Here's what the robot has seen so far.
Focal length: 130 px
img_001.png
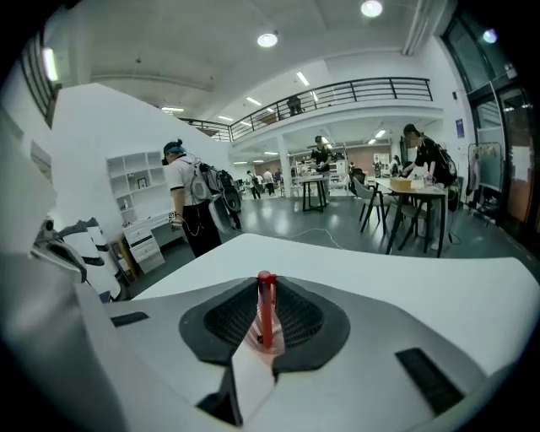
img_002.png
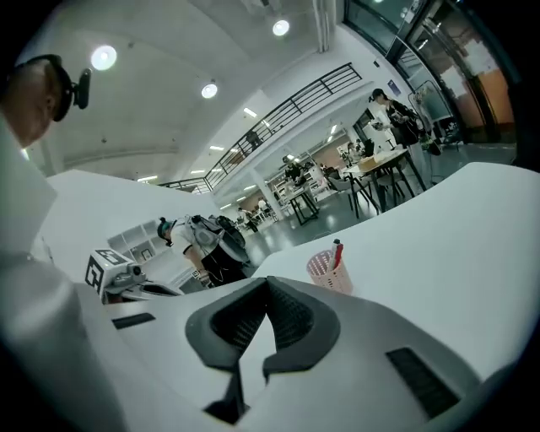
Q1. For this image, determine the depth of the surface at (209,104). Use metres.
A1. That's 3.74 metres.

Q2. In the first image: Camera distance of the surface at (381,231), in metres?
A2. Looks like 1.57 metres.

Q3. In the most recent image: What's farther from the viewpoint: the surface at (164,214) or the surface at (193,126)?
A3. The surface at (193,126) is further.

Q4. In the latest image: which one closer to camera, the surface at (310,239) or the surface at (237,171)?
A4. That's the surface at (310,239).

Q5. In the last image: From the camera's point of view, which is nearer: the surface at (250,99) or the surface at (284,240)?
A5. the surface at (284,240)

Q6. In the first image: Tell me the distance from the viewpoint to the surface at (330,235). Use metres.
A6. Somewhere near 1.82 metres.

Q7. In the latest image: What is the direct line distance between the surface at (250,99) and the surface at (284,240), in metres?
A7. Looks like 5.41 metres.

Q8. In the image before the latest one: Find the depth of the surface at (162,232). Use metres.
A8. Estimated at 2.07 metres.

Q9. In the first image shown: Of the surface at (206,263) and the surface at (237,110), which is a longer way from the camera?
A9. The surface at (237,110) lies farther out.

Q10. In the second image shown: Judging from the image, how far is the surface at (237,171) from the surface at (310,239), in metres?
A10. Approximately 3.97 metres.

